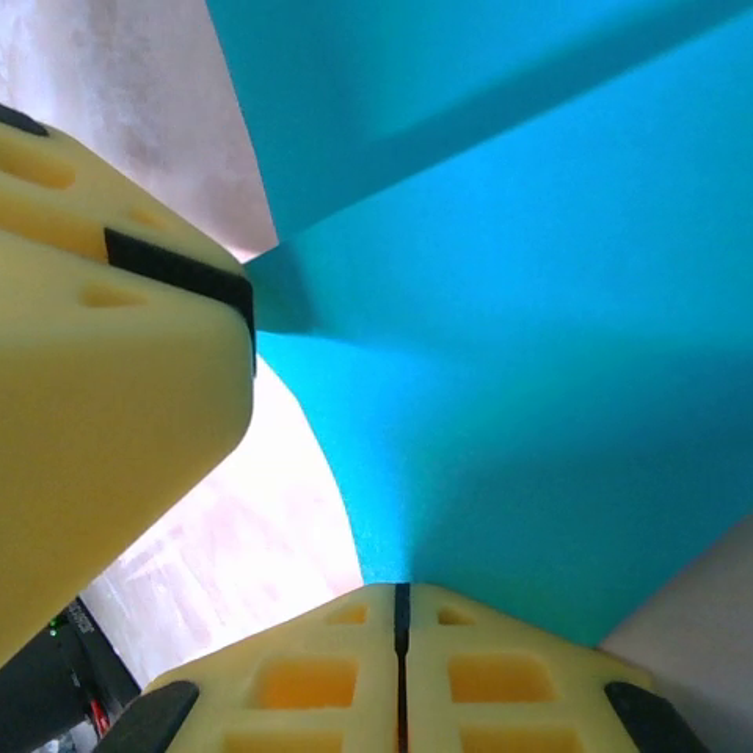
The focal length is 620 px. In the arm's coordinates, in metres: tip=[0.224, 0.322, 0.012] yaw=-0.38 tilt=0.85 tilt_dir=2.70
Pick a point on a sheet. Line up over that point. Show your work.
Sheet: pixel (574, 347)
Where the gripper would land: (417, 608)
Error right in the picture ≈ 0.022 m
Error up in the picture ≈ 0.048 m
Picture right, in the arm's axes = (cos(yaw), sin(yaw)) = (cos(-0.38), sin(-0.38)) = (0.929, -0.371)
Picture up, in the arm's axes = (-sin(yaw), cos(yaw)) = (0.371, 0.929)
Move = error right × picture right + error up × picture up = 0.022 × (0.929, -0.371) + 0.048 × (0.371, 0.929) = (0.038, 0.036) m
Target = tip + move = (0.224, 0.322) + (0.038, 0.036) = (0.262, 0.358) m
Length of the move = √(0.038² + 0.036²) = 0.052 m
Lined up before the move (within 0.02 m)? 0.052 ≥ 0.02, so no
